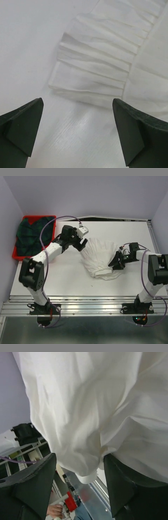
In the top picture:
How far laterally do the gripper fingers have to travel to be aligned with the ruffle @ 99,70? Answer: right: 42mm
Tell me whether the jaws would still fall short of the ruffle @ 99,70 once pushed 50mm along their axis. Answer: yes
